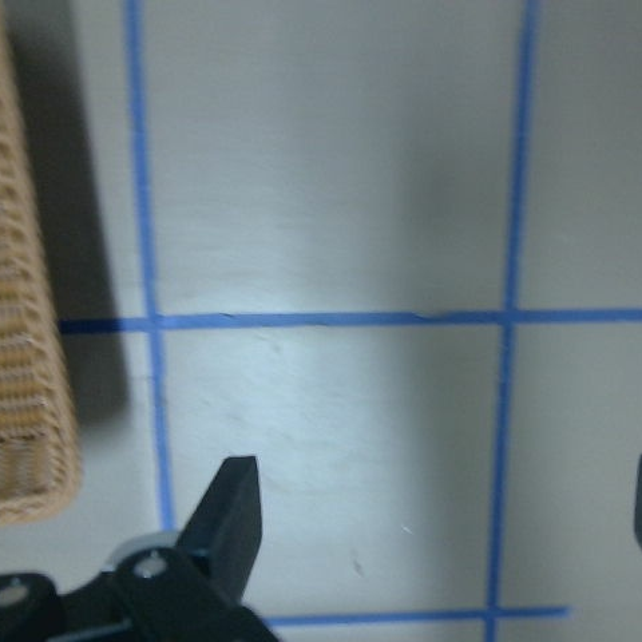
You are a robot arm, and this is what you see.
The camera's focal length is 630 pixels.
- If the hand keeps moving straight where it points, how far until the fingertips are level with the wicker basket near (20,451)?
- Around 23.1 centimeters.
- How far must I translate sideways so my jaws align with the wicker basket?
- 26.8 centimeters to the left.
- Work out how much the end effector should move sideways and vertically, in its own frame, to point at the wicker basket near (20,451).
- 26.8 centimeters to the left, then 9.9 centimeters down.
